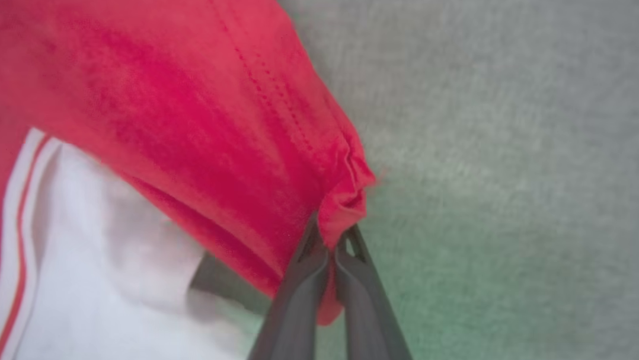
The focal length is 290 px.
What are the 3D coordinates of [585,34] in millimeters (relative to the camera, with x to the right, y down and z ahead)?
(98, -54, 100)

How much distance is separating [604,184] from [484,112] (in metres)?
0.051

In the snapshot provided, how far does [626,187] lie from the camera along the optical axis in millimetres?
100

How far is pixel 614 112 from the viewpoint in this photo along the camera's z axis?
0.100m

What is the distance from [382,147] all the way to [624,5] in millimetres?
110

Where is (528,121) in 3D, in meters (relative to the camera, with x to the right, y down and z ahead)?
(0.074, -0.021, 0.100)

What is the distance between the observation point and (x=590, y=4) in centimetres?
10.0

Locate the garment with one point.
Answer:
[157,102]

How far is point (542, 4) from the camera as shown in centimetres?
10.0

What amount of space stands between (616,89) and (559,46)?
1.06 inches

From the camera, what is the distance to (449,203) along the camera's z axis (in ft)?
0.332

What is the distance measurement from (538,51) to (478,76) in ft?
0.081

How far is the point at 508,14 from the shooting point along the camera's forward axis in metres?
0.100

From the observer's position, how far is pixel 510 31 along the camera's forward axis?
0.100 metres

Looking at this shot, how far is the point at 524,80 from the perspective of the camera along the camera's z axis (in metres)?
0.100
